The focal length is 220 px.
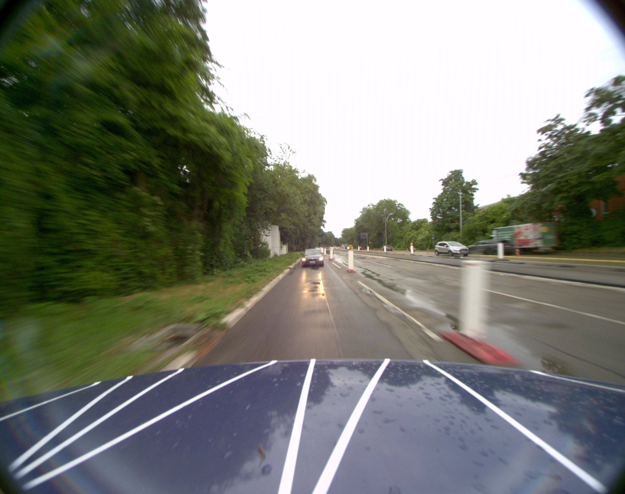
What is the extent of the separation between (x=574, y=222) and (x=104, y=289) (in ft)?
105

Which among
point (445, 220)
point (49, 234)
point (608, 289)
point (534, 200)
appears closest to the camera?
point (49, 234)

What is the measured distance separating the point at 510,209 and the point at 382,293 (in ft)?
100

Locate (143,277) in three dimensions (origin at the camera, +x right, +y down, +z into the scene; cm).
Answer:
(-479, 79, 616)

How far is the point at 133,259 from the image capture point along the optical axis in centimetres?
602

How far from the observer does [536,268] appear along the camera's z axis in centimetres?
1234

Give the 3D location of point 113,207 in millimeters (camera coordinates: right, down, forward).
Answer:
(-5195, -1099, 5704)

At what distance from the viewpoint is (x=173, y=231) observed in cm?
808

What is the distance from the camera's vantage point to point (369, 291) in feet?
27.4

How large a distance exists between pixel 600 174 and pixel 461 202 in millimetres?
17529

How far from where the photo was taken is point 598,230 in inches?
744

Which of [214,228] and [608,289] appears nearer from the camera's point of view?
[608,289]

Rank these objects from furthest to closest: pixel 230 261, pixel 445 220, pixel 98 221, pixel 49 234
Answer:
pixel 445 220, pixel 230 261, pixel 98 221, pixel 49 234

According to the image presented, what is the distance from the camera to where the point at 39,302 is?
15.8 ft

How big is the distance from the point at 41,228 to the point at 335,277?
10654mm

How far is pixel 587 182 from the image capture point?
56.8 ft

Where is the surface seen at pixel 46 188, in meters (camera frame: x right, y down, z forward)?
(-5.72, -1.31, 4.69)

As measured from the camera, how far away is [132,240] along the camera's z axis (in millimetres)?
6006

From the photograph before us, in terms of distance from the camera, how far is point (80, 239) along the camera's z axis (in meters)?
5.11

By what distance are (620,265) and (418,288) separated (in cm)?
1336

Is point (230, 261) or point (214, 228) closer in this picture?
point (214, 228)

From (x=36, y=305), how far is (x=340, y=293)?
25.8 feet

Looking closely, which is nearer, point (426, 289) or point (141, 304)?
point (141, 304)
